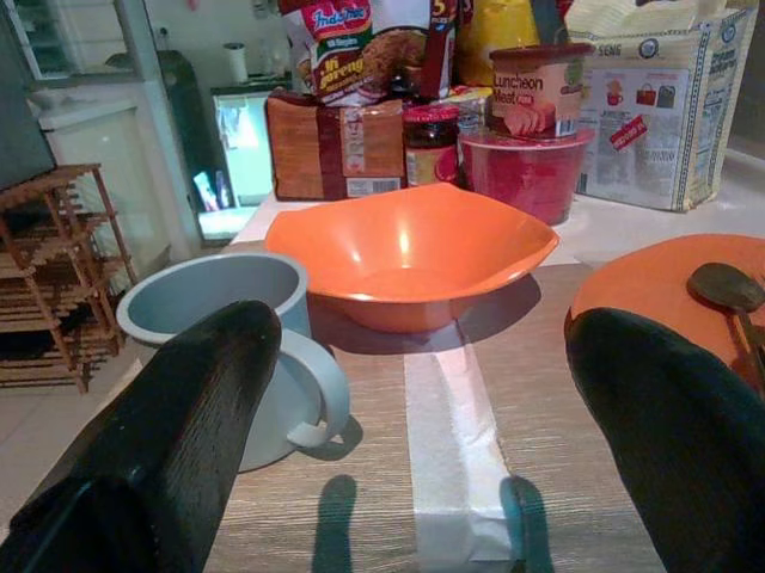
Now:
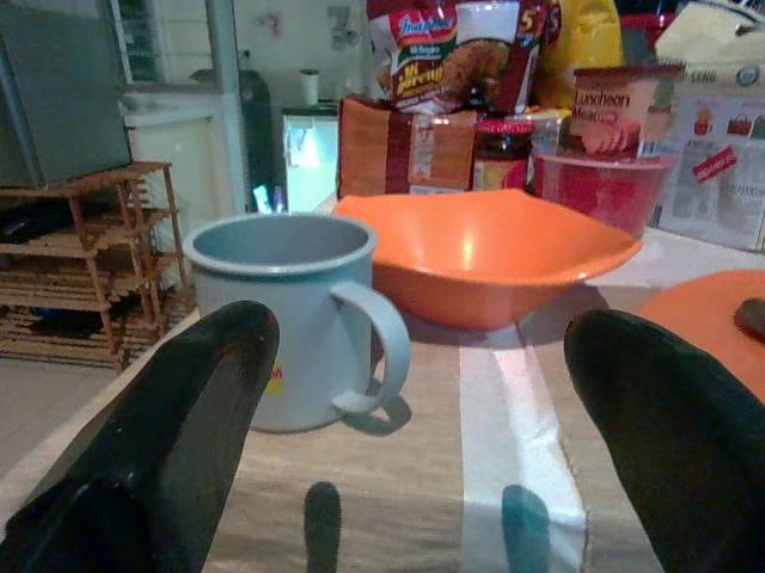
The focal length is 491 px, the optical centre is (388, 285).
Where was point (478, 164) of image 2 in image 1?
[410, 153]
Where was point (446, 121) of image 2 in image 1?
[373, 111]
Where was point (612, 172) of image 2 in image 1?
[534, 154]
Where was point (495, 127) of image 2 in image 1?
[420, 116]
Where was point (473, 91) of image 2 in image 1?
[397, 78]
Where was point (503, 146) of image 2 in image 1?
[431, 134]
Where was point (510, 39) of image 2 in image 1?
[426, 26]
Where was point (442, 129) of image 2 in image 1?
[371, 120]
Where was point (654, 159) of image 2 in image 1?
[572, 137]
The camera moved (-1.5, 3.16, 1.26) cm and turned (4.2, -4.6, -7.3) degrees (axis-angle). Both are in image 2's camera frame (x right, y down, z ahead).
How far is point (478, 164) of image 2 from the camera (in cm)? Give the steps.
Match in image 1: (410, 153)
Lens distortion: small
With the camera's turn undone = (410, 153) rotated by (-4.2, 4.6, 7.3) degrees = (463, 196)
Disparity in y = 196 − 164 = 32 px
Pixels from centre = 196 − 285 = -89 px
Depth = (focal length × move down − pixels from centre × move ahead) ÷ disparity = (491 × 3.16 − (-89) × 1.26) ÷ 32 = (1551.56 − (-112.14)) ÷ 32 = 1663.7 ÷ 32 = 52.0 cm
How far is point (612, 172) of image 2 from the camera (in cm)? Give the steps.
Match in image 1: (534, 154)
Lens distortion: small
With the camera's turn undone = (534, 154) rotated by (-4.2, 4.6, 7.3) degrees = (589, 211)
Disparity in y = 211 − 172 = 39 px
Pixels from centre = 211 − 285 = -74 px
Depth = (focal length × move down − pixels from centre × move ahead) ÷ disparity = (491 × 3.16 − (-74) × 1.26) ÷ 39 = (1551.56 − (-93.24)) ÷ 39 = 1644.8 ÷ 39 = 42.2 cm
